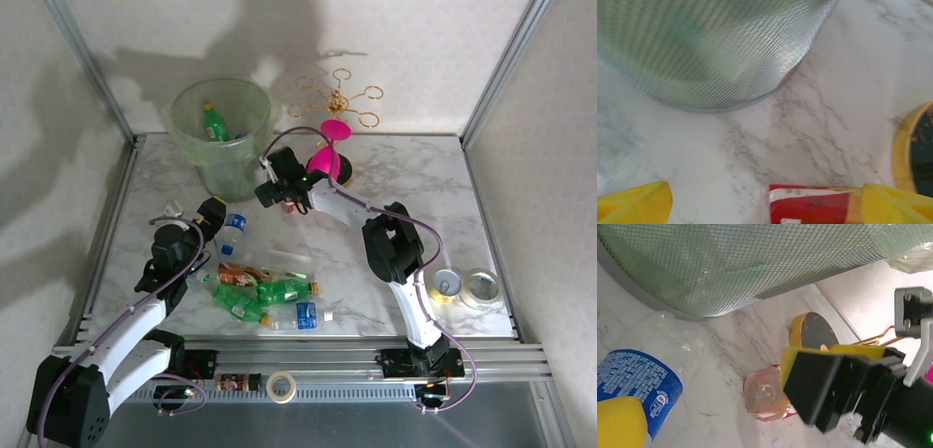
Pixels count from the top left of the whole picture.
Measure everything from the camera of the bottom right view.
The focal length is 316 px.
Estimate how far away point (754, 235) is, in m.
0.212
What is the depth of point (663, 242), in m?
0.229
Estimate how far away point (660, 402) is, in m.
0.202
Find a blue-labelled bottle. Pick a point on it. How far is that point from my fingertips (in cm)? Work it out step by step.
Where the fingertips would meet: pixel (802, 415), depth ≈ 9.5 cm
Blue-labelled bottle: pixel (624, 382), depth ≈ 19.0 cm
Ahead = object depth − fingertip depth = 19.0 − 9.5 = 9.5 cm
Right of the fingertips ≈ -10.8 cm
Down from the fingertips ≈ 1.0 cm
Total distance = √(ahead² + right² + down²) = √(9.5² + (-10.8)² + 1.0²) = 14.4 cm
